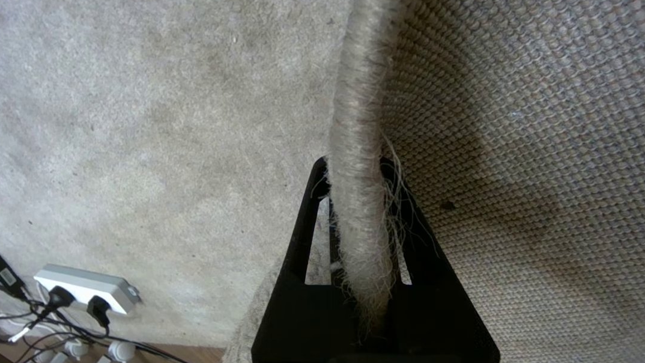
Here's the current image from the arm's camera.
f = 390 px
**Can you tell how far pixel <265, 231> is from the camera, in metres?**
0.393 m

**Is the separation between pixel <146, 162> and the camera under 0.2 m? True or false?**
False

